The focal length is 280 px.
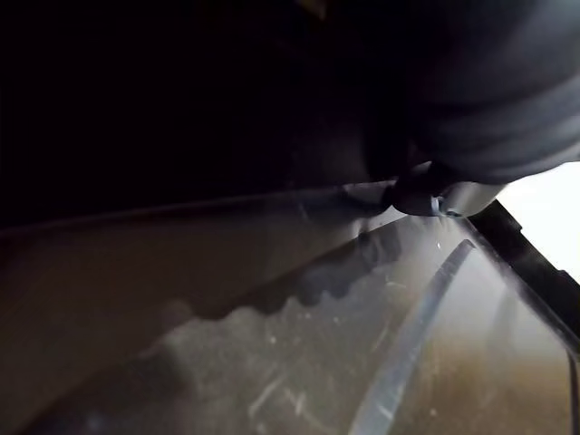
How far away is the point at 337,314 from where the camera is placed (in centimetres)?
8.5

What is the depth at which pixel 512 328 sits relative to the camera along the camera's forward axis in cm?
15.5

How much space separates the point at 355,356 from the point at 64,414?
0.067 metres

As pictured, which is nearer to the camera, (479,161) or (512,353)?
(479,161)

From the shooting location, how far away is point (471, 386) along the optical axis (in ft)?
0.353

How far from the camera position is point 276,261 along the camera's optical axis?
7.7 centimetres

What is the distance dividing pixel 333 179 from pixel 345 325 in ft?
0.164

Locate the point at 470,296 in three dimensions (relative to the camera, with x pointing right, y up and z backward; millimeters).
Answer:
(87, -31, -142)

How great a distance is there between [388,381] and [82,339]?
3.11 inches

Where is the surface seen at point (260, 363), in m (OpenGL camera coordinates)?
(-0.008, -0.029, -0.063)

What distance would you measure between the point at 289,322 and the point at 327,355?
0.048 ft

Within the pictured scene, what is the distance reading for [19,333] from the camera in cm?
4.3

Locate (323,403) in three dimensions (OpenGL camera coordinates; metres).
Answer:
(0.007, -0.041, -0.069)

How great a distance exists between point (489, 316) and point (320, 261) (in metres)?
0.110

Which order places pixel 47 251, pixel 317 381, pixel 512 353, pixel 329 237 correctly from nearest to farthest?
1. pixel 47 251
2. pixel 317 381
3. pixel 329 237
4. pixel 512 353

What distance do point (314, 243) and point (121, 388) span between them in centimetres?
6.0

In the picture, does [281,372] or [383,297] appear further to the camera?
[383,297]

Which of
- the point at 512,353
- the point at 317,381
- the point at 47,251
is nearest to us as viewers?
the point at 47,251

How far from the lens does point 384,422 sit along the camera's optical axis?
78mm

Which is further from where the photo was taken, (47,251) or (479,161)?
(479,161)

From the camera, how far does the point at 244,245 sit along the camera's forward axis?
0.236 feet

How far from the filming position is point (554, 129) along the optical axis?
0.067 meters

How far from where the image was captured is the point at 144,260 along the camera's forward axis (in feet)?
0.183
